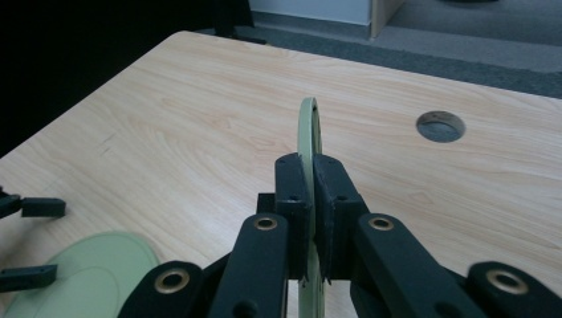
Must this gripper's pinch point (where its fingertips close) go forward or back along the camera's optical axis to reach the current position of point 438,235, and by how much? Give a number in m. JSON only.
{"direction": "forward", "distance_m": 0.134}

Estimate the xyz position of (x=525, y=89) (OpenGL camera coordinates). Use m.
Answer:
(0.895, 0.253, -1.044)

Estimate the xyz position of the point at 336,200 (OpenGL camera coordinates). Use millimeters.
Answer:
(15, -11, -77)

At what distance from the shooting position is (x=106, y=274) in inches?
10.85

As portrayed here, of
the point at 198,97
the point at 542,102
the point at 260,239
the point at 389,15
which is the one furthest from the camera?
the point at 389,15

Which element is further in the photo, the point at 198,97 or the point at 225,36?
the point at 225,36

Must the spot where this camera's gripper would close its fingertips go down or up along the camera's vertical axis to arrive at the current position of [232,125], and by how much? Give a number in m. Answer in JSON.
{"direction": "up", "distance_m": 0.052}

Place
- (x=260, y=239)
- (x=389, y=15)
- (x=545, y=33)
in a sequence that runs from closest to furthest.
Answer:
(x=260, y=239) < (x=545, y=33) < (x=389, y=15)

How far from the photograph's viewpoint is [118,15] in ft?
3.295

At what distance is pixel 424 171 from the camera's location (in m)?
0.289

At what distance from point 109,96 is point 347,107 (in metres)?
0.410

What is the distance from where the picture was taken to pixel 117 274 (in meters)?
0.273

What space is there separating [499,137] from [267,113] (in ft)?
0.868

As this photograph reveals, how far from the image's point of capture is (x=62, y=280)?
0.919ft

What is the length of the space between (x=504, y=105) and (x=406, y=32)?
128.5cm

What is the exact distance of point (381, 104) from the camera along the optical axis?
0.359 m

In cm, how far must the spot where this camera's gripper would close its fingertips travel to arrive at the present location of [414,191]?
20.6

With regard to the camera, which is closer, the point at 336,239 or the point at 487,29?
the point at 336,239

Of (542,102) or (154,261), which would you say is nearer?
(154,261)

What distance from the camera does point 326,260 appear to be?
0.263 feet

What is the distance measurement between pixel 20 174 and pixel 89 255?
0.758 feet

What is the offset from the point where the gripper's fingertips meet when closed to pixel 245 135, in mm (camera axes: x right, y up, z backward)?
(-53, 36, -258)

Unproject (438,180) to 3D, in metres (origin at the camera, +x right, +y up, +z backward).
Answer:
(0.153, -0.022, -0.279)

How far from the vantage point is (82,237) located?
1.051 feet

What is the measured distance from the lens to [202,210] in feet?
1.026

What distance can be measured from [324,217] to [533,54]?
1.514 m

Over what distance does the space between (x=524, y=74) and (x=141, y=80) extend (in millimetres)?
1319
